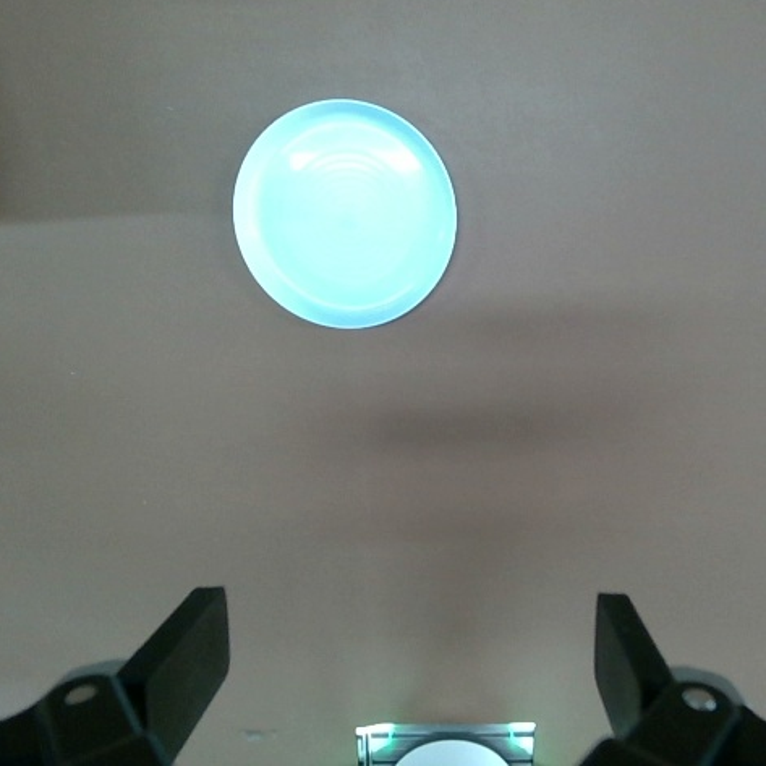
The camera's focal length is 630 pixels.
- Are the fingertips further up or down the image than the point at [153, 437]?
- The fingertips are further down in the image.
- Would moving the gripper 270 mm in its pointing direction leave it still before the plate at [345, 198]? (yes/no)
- Yes
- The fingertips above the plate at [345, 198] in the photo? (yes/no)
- No.
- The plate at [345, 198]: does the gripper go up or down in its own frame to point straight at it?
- Shift up.
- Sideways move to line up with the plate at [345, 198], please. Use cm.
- Best guess: 8 cm left.
